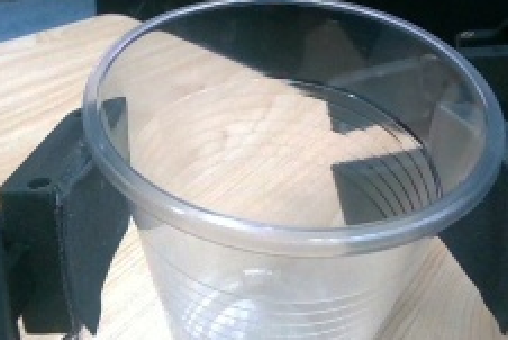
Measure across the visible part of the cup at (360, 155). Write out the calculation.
Physical size ≈ 6.5 cm
Edge pixels: (145, 245), (496, 100)
Size in pixels = sqrt((496 - 145)^2 + (245 - 100)^2) = 380 px
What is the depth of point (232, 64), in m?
0.131
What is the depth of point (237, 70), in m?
0.132
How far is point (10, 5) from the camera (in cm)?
211.4
